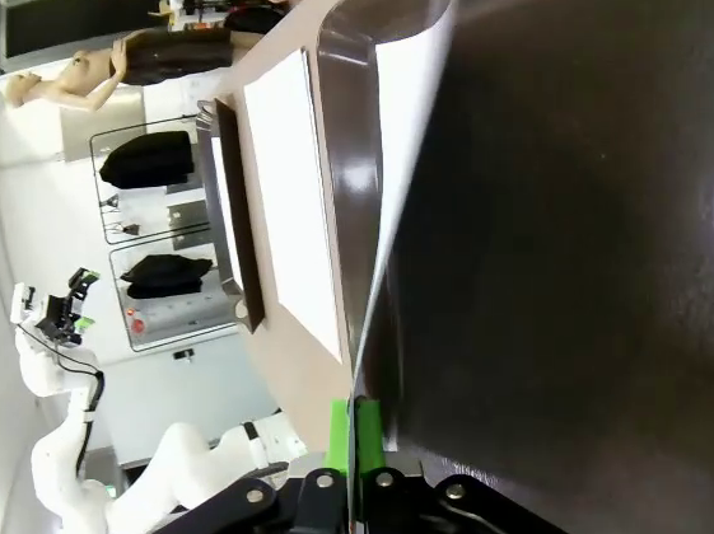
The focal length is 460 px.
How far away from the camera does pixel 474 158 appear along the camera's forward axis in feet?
0.639

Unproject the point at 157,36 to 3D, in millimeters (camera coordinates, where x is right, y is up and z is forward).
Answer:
(-928, 1090, 1822)

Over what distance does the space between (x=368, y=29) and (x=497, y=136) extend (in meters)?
0.112

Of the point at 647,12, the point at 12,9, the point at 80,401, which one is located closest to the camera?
the point at 647,12

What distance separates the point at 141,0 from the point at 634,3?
16.102ft

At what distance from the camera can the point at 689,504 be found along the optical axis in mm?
117

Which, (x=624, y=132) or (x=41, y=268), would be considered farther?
(x=41, y=268)

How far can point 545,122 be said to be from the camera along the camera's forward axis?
154mm

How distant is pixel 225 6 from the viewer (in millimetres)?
2610

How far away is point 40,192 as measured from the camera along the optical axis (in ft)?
11.359

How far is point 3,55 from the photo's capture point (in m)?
3.209

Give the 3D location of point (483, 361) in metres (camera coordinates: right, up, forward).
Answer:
(0.064, -0.048, 0.223)

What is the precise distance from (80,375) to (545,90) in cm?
98.3

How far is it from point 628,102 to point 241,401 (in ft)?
16.586

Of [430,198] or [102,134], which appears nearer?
[430,198]

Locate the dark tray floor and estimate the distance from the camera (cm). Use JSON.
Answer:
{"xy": [579, 289], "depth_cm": 15.8}

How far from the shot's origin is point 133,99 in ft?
11.927

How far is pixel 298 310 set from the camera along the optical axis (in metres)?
0.552
